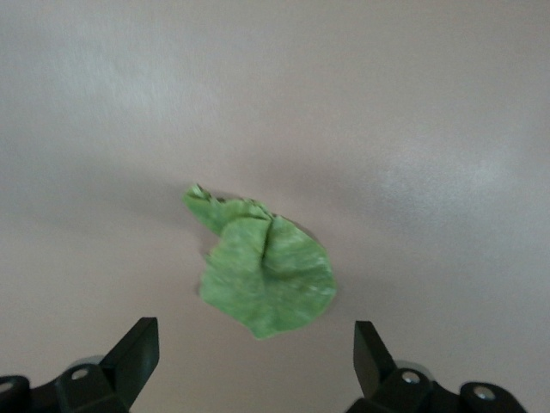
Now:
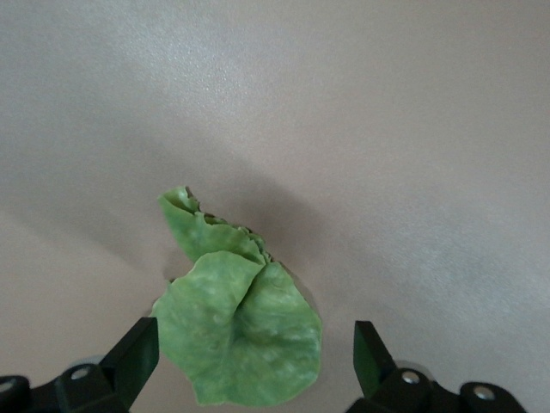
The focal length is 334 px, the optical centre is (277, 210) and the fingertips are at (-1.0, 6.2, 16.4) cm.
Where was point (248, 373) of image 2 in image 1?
[285, 302]
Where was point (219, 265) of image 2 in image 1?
[238, 229]
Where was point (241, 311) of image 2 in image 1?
[265, 259]
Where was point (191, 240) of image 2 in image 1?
[212, 220]
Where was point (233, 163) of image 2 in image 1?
[224, 155]
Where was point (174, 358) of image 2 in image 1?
[227, 310]
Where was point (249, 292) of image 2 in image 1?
[267, 243]
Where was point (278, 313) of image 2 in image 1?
[291, 252]
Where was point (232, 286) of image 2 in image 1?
[253, 242]
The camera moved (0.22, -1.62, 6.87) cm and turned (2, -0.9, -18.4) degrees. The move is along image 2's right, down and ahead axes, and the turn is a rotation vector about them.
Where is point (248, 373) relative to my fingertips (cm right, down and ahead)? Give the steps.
Match in image 1: (285, 302)
Lens distortion: small
Corrected for the turn = (285, 302) rotated by (-2, 0.9, 18.4) degrees = (259, 313)
Parallax in y = 313 − 373 = -60 px
Pixels from centre = 313 − 210 = 103 px
Depth = (focal length × move down − pixels from centre × move ahead) / parallax = (334 × (-1.62) − 103 × 6.87) / (-60) = (-541.08 − 707.61) / (-60) = -1248.69 / (-60) = 20.8 cm
Right of the camera = (x − centre x) × depth / focal length = (248 − 277) × 20.8 / 334 = -1.8 cm
Down from the camera = (y − centre y) × depth / focal length = (373 − 210) × 20.8 / 334 = 10.2 cm
From the fingertips = (right, down, depth) − fingertips = (-1.8, 10.2, 20.8) − (-1.0, 6.2, 16.4) = (-0.8, 4.0, 4.4) cm
Between the fingers? no
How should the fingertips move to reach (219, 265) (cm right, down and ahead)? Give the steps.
Match in image 1: (238, 229)
Lens distortion: small
Corrected for the turn = (238, 229) rotated by (-2, 0.9, 18.4) degrees = (237, 228)
Parallax in y = 228 − 265 = -37 px
Pixels from centre = 228 − 210 = 18 px
Depth = (focal length × move down − pixels from centre × move ahead) / parallax = (334 × (-1.62) − 18 × 6.87) / (-37) = (-541.08 − 123.66) / (-37) = -664.74 / (-37) = 18.0 cm
Right of the camera = (x − centre x) × depth / focal length = (219 − 277) × 18.0 / 334 = -3.1 cm
Down from the camera = (y − centre y) × depth / focal length = (265 − 210) × 18.0 / 334 = 3.0 cm
From the fingertips = (right, down, depth) − fingertips = (-3.1, 3.0, 18.0) − (-1.0, 6.2, 16.4) = (-2.1, -3.2, 1.6) cm
Between the fingers? no
